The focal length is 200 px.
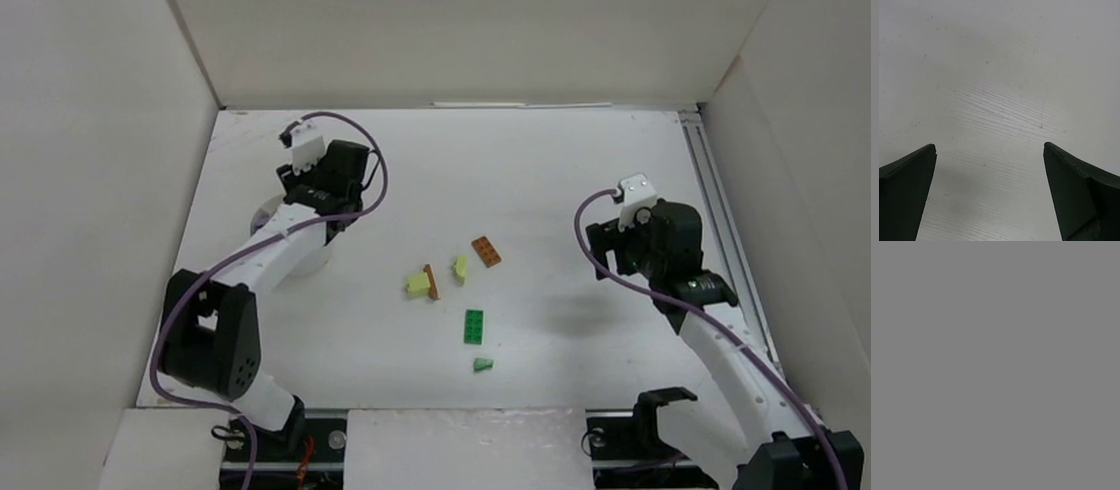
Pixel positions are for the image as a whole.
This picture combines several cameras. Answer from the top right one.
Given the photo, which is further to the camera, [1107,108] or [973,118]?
[1107,108]

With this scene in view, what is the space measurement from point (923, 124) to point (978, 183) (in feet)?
0.361

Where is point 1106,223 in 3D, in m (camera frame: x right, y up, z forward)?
(0.035, -0.034, 0.065)

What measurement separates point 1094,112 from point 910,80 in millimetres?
278

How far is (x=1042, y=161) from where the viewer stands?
0.289 m

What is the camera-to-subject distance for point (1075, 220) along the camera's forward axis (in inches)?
3.54

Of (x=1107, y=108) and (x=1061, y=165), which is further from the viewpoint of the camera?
(x=1107, y=108)

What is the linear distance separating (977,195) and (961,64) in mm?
185

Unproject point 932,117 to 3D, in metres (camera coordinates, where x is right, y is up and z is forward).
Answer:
(-0.091, 0.004, 0.269)

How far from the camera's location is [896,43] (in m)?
0.271

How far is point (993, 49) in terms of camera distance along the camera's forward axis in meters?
0.295

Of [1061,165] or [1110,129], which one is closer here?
[1061,165]

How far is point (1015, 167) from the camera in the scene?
0.924ft

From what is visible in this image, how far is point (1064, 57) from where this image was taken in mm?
313

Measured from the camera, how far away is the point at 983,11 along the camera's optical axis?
298 mm

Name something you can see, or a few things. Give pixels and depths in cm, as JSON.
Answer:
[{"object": "bench", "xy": [995, 75], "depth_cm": 29.1}]

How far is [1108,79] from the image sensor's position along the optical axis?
1.059 feet

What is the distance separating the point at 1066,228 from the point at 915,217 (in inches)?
3.26
